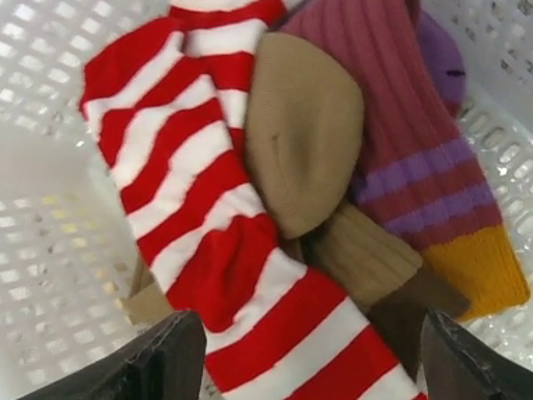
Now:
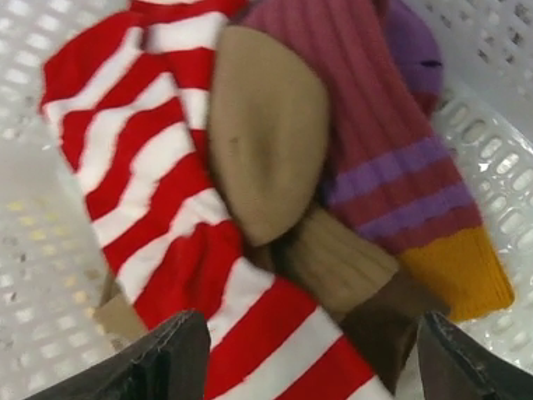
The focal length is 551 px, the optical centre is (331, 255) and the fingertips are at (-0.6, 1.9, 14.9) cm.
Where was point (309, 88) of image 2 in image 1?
[347, 90]
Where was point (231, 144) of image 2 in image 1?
[271, 141]
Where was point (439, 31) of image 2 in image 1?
[463, 43]
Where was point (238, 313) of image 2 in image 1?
[270, 302]
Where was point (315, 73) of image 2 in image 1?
[352, 77]
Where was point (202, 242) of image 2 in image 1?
[238, 234]
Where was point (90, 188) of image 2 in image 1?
[125, 183]
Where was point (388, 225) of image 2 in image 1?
[414, 222]
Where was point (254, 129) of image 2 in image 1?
[292, 127]
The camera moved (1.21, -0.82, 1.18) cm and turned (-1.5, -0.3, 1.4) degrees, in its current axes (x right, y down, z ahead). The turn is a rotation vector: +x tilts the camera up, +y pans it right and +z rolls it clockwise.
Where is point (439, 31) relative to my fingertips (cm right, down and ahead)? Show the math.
Same point in image 1: (463, 43)
Lens distortion: small
With the camera's turn undone = (463, 43) rotated by (1.5, 0.3, -1.4) degrees = (462, 23)
Disparity in x = 462 - 439 = 23 px
Pixels from centre = 462 - 331 = 131 px
Depth = (focal length * move right - pixels from centre * move ahead) / disparity = (551 * 1.21 - 131 * 1.18) / 23 = (666.71 - 154.58) / 23 = 512.13 / 23 = 22.3 cm
Right of the camera = (x - centre x) * depth / focal length = (439 - 331) * 22.3 / 551 = 4.4 cm
Down from the camera = (y - centre y) * depth / focal length = (31 - 255) * 22.3 / 551 = -9.1 cm
From the fingertips = (right, down, depth) - fingertips = (4.4, -9.1, 22.3) - (-0.6, 1.9, 14.9) = (5.0, -11.0, 7.4) cm
Between the fingers? no
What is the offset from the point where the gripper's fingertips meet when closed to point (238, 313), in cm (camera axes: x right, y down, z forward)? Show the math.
Same point in image 1: (270, 302)
Lens distortion: small
With the camera's turn undone = (270, 302) rotated by (1.5, 0.3, -1.4) degrees = (274, 289)
Disparity in x = 274 - 238 = 36 px
Pixels from centre = 274 - 331 = -57 px
Depth = (focal length * move right - pixels from centre * move ahead) / disparity = (551 * 1.21 - (-57) * 1.18) / 36 = (666.71 - (-67.26)) / 36 = 733.97 / 36 = 20.4 cm
Right of the camera = (x - centre x) * depth / focal length = (238 - 331) * 20.4 / 551 = -3.4 cm
Down from the camera = (y - centre y) * depth / focal length = (313 - 255) * 20.4 / 551 = 2.1 cm
From the fingertips = (right, down, depth) - fingertips = (-3.4, 2.1, 20.4) - (-0.6, 1.9, 14.9) = (-2.8, 0.2, 5.5) cm
Between the fingers? no
